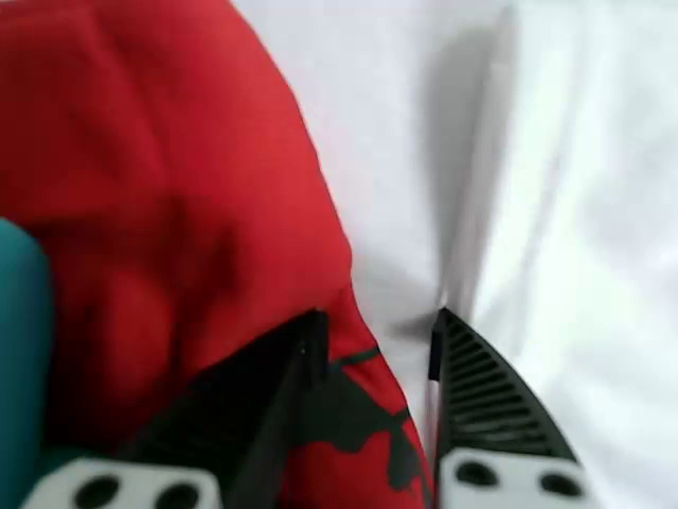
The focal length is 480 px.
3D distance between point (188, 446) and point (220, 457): 0.7 cm
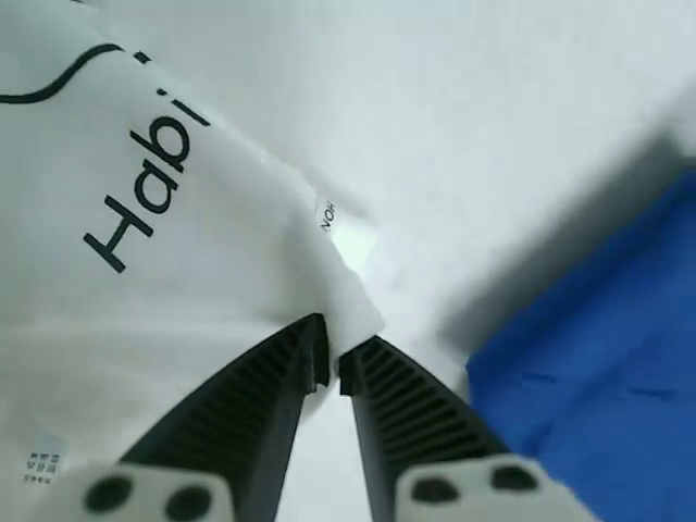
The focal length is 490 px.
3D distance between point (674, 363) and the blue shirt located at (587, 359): 2.9 cm
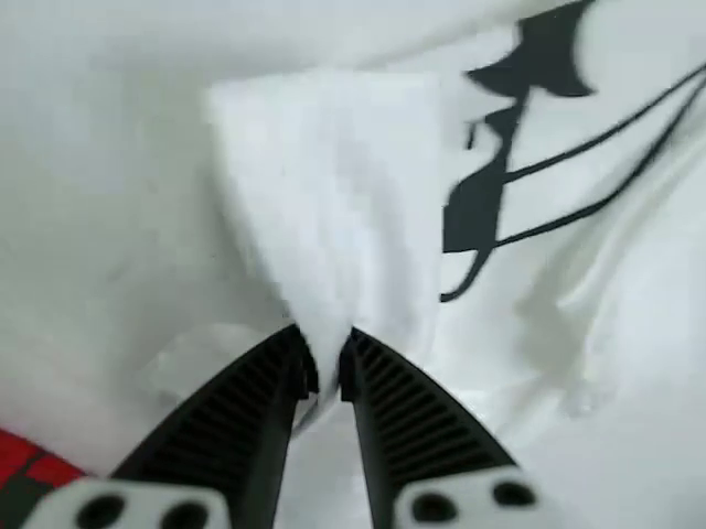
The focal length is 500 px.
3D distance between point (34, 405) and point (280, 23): 16.2 cm
